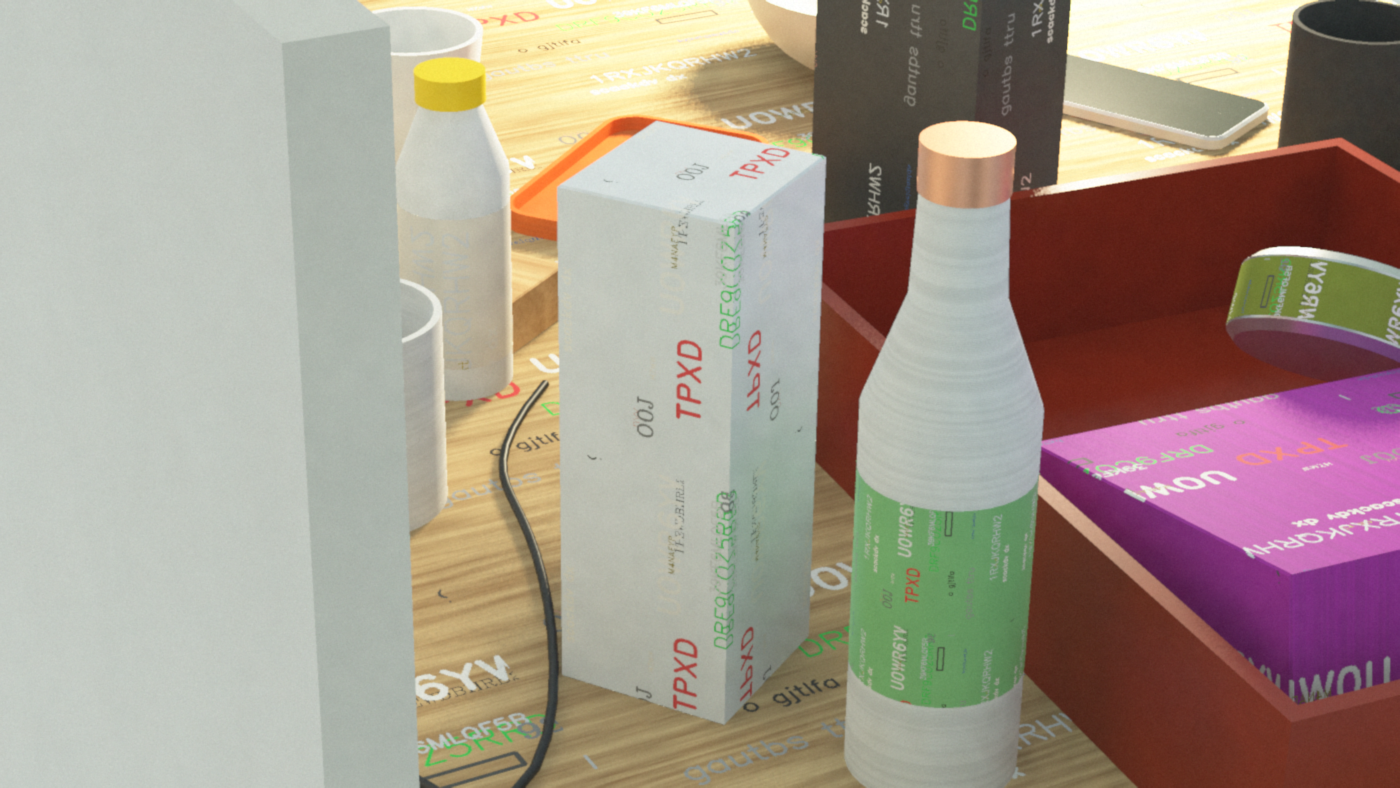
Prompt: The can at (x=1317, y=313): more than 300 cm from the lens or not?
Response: no

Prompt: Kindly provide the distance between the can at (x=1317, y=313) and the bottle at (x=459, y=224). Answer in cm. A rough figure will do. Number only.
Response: 35

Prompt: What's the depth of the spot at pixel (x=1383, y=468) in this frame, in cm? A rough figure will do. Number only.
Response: 100

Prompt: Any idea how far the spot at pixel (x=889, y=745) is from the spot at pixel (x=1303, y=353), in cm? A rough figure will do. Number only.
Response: 30

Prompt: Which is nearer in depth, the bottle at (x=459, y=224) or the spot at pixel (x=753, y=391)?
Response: spot at pixel (x=753, y=391)

